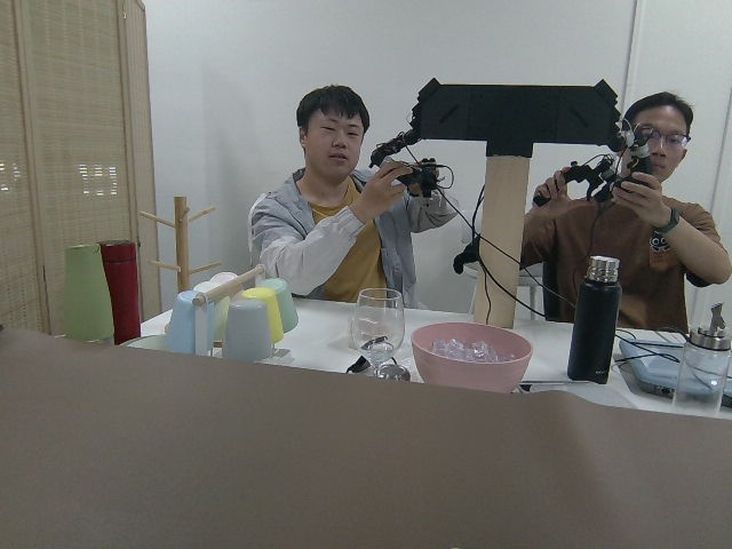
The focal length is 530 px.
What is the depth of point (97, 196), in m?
1.764
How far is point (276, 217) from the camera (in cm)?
146.4
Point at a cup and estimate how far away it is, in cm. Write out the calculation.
Pixel: (247, 340)
Endpoints: (225, 329), (269, 329)
Size in the image = 269 - 225 = 44 px
True size ≈ 6.4 cm
Depth = focal length * true size / size in the image = 530 * 6.4 / 44 = 77.1 cm
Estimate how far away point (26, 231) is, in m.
1.498
